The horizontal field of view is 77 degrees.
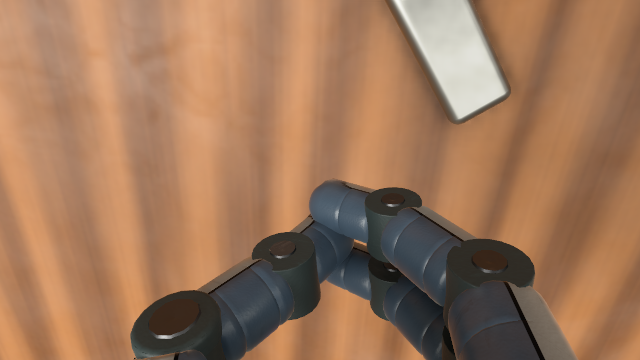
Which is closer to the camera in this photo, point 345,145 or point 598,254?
point 345,145

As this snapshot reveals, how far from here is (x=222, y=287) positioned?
8.6 cm

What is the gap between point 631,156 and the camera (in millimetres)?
234

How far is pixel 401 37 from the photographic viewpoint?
0.207 m

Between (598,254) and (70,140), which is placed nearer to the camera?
(70,140)

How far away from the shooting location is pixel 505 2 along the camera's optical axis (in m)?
0.198

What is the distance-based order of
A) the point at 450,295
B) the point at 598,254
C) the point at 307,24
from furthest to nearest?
the point at 598,254 → the point at 307,24 → the point at 450,295

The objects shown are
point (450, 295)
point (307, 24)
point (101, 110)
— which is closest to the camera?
point (450, 295)

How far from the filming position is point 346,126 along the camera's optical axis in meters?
0.229

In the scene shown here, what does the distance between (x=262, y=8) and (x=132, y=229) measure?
0.539ft

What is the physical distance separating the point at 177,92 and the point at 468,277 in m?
0.196

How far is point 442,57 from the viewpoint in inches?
7.85

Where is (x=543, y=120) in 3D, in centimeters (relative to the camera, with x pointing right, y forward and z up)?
(12.5, 22.5, 3.3)

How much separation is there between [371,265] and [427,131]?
5.60 inches

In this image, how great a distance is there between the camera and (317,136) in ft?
0.763

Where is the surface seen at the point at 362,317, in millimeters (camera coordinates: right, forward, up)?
(31, 297, -101)

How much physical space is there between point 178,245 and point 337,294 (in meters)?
0.115

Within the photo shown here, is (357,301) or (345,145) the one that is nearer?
(345,145)

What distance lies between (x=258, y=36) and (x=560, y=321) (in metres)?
0.286

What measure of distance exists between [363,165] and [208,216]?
0.105m

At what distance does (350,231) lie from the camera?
10.0cm

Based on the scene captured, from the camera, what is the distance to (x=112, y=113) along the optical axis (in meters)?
0.229

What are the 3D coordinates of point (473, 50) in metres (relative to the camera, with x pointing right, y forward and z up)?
(0.075, 0.197, 0.063)
